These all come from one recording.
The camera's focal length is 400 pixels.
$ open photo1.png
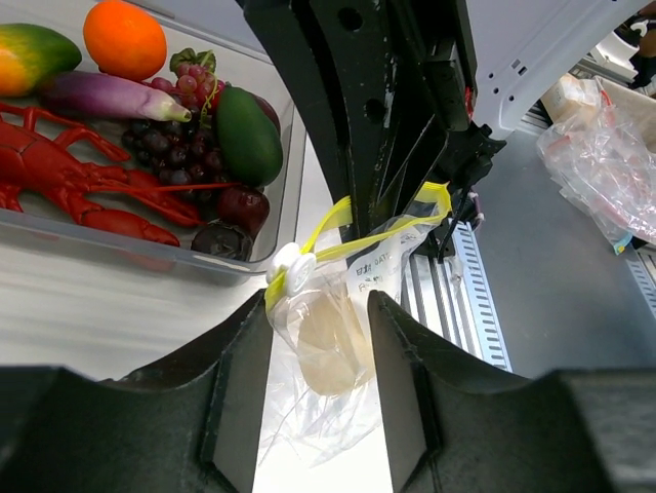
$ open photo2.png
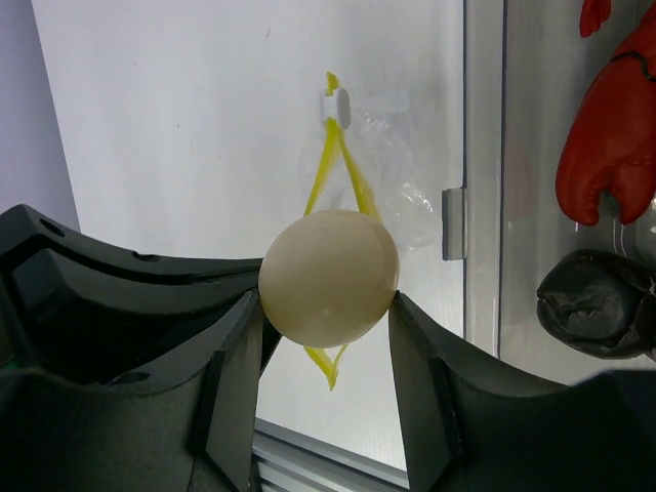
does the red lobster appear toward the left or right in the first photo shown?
left
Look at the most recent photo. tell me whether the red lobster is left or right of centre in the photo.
right
